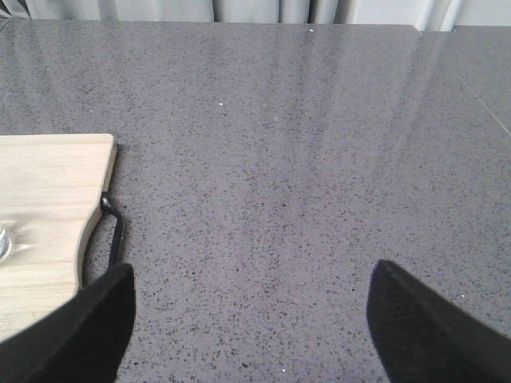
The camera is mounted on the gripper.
Am I to the right of the wooden board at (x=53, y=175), meaning I should slide left? True or false?
True

How far ahead of your fingertips is the wooden board, counting only the way the gripper faces (centimetres)?
The forward offset of the wooden board from the gripper's fingertips along the gripper's pointing direction is 24.1 centimetres.

